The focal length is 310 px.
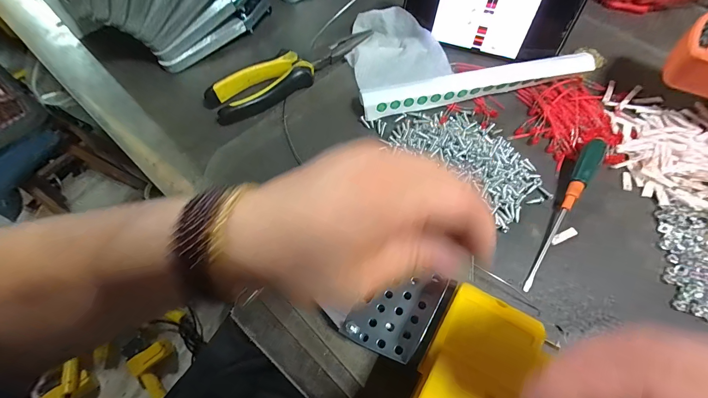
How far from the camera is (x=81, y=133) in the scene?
0.958 m

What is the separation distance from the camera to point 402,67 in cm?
33.3

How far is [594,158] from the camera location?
255 mm

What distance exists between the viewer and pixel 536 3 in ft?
0.969

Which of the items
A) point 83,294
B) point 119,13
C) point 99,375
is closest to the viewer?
point 83,294

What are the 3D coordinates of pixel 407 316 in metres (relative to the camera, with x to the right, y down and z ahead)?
(0.033, 0.073, 0.190)

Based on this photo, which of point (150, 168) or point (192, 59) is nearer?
point (150, 168)

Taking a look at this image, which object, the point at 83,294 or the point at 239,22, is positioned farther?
the point at 239,22

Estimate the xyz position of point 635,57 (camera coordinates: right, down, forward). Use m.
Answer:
(0.308, -0.155, 0.335)

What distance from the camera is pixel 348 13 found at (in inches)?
14.59

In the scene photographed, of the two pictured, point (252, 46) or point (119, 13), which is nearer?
point (119, 13)

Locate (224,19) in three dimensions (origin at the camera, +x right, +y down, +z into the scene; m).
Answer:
(-0.139, -0.192, 0.328)

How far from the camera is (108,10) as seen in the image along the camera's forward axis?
10.69 inches

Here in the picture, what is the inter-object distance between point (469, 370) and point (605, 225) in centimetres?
18.9

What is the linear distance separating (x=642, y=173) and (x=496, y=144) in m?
0.126

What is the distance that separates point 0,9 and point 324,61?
479 millimetres

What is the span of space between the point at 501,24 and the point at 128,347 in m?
1.124

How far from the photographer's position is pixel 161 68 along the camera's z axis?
0.337 metres

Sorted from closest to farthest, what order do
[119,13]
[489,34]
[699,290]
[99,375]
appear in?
[699,290] → [119,13] → [489,34] → [99,375]

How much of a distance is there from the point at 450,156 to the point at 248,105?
0.192 meters

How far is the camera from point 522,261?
0.234 metres

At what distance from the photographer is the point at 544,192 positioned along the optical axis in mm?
258

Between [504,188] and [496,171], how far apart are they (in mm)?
16
